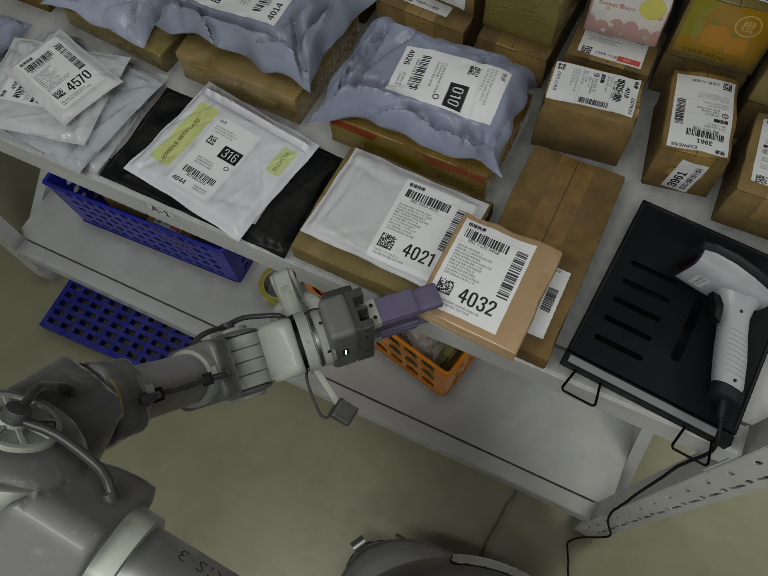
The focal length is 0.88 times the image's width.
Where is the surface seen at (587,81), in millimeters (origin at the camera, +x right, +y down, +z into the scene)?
(272, -276, 906)

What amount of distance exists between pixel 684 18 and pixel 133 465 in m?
1.576

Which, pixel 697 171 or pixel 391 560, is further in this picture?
pixel 391 560

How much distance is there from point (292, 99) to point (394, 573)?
637 millimetres

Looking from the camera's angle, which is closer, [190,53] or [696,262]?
[696,262]

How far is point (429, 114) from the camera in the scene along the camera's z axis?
88.3 centimetres

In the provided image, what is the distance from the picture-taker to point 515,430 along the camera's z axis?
1547mm

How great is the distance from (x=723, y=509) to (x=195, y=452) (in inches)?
52.14

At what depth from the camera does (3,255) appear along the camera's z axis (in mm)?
2020

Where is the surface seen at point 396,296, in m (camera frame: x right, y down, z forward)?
(0.014, 0.009, 0.755)

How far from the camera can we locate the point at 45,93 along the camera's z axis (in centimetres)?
99.9

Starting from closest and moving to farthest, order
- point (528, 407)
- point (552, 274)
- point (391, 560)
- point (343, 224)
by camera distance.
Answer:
point (552, 274) < point (343, 224) < point (391, 560) < point (528, 407)

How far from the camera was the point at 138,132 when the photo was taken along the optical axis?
3.277 ft

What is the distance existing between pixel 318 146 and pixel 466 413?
0.826 meters

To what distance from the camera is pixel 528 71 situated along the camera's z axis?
0.909 meters

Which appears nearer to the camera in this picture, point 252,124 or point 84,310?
point 252,124

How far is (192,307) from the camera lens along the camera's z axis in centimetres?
170.6

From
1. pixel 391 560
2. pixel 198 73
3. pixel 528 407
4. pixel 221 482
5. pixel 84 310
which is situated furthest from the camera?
pixel 84 310

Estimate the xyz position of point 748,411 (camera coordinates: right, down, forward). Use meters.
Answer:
(0.436, 0.148, 0.809)

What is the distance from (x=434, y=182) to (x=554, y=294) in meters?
0.224

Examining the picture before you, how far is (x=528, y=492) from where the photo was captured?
150.8 centimetres

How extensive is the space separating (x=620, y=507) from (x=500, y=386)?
0.435 meters

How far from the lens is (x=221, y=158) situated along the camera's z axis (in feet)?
3.136
